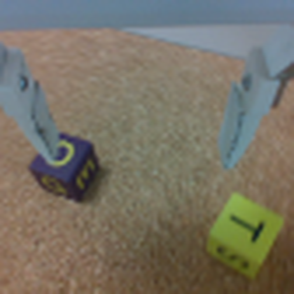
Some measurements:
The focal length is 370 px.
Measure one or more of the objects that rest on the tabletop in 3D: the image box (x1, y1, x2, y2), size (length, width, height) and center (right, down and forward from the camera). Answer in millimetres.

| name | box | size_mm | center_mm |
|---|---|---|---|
| yellow letter cube | [206, 192, 284, 276] | [36, 35, 34] | [63, 59, 242] |
| purple letter cube | [32, 133, 98, 203] | [37, 33, 35] | [-61, 17, 282] |

